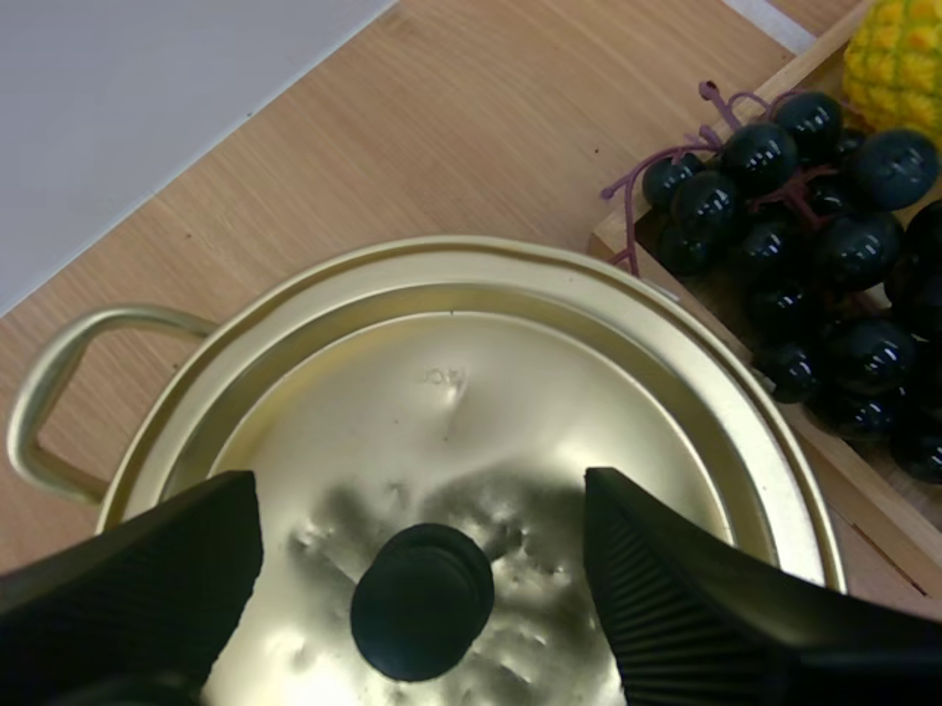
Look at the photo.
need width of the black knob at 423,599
23 millimetres
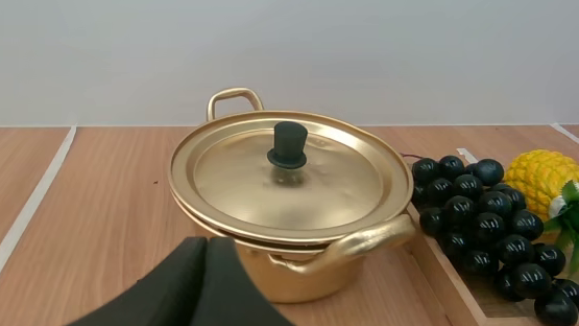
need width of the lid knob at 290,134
21 millimetres
